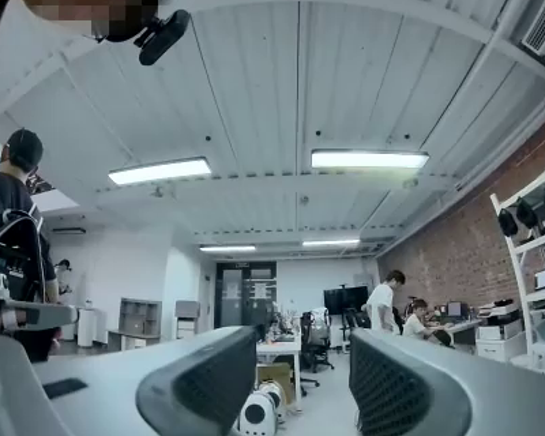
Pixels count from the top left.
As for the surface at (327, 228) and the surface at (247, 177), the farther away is the surface at (327, 228).
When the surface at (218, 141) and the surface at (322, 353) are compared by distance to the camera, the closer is the surface at (218, 141).
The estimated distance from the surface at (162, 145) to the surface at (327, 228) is 11.9ft.
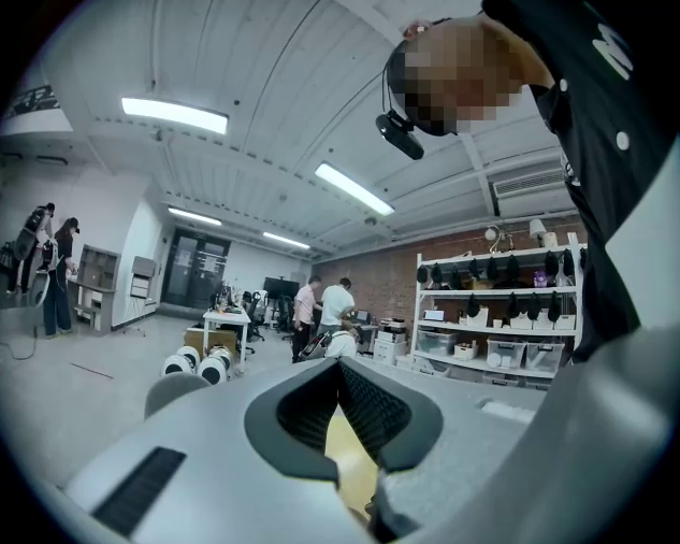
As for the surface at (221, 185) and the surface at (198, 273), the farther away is the surface at (198, 273).
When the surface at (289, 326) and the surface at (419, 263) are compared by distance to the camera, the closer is the surface at (419, 263).
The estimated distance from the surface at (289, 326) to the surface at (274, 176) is 11.4ft.
